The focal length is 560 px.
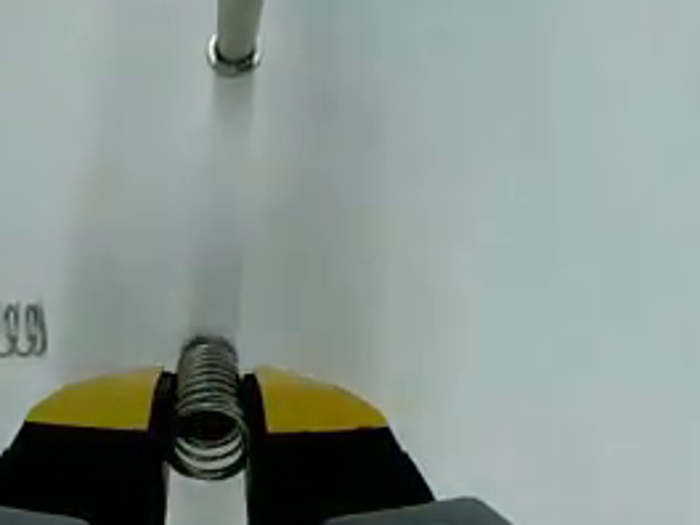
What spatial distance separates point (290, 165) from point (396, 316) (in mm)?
57

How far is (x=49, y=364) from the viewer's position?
148 mm

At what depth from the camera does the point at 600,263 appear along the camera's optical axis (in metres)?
0.195

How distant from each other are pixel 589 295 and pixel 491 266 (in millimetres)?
45

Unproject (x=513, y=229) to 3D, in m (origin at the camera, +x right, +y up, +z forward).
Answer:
(0.056, 0.009, 0.186)

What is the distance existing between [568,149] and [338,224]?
91mm

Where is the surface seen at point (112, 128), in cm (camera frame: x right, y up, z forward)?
(-7.0, 3.9, 15.3)

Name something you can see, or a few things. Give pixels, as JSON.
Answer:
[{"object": "spring", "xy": [208, 412]}]

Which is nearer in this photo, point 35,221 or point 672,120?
point 35,221

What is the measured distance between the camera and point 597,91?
0.197m

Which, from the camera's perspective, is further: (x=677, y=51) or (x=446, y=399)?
(x=677, y=51)

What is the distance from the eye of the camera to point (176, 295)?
6.22 inches

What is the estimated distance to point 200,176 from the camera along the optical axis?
160mm

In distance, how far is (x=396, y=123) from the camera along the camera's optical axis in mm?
175

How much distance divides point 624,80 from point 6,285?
0.771 ft

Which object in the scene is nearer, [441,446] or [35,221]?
[35,221]

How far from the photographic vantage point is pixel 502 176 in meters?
0.185

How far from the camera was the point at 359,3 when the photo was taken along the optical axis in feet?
0.568
